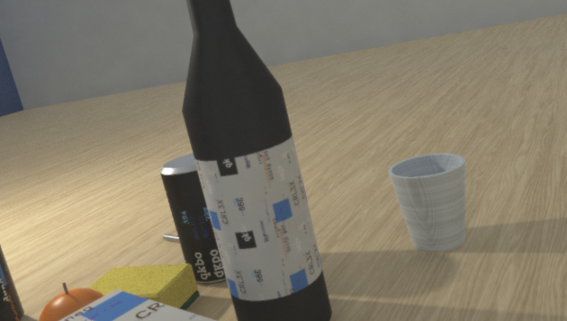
what is distance of the cup at (432,200) to the camera
Answer: approx. 51.0 cm
ok so the bottle at (247,164) and the surface at (168,115), which one is further away from the camera in this shot
Answer: the surface at (168,115)
How far does the surface at (208,163) lie from the point of view of this shot?
Answer: approx. 41.1 cm
What depth would a depth sensor at the camera report for the surface at (469,11)?
Answer: approx. 254.8 cm
Estimate the camera's range to the surface at (178,155).
Answer: approx. 125.8 cm
Taking the surface at (422,200) as the reference, how far behind it is the surface at (94,164) in depth?
Answer: approx. 87.0 cm
